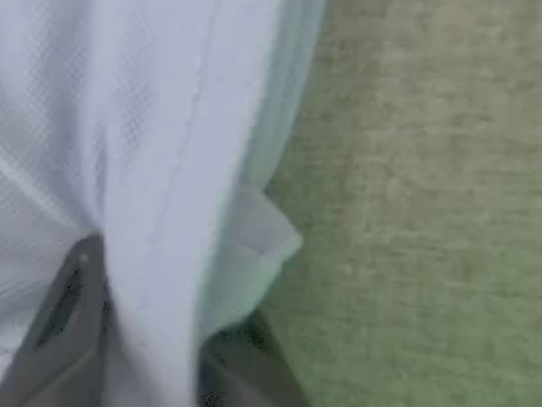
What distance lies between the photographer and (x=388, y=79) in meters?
0.09

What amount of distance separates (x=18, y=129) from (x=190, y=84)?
0.03m

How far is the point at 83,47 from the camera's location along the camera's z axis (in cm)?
8.7

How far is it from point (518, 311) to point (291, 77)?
4.3 cm

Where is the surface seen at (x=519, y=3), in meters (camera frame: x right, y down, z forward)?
(0.030, -0.025, 0.083)

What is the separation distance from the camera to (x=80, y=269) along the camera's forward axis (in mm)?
84

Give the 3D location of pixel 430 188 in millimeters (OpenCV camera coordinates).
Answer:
(20, -2, 88)

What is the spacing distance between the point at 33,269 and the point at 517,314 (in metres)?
0.07

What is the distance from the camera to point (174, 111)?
82 millimetres

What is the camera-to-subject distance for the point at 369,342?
0.09 meters

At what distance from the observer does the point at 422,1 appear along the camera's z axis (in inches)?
3.32

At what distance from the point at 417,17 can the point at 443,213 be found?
0.085 ft

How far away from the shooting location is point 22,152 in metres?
0.09

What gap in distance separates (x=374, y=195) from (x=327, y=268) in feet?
0.04

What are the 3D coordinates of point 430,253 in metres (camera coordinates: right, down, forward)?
(0.021, 0.007, 0.090)

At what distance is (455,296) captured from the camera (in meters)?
0.09

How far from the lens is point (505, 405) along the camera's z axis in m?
0.09
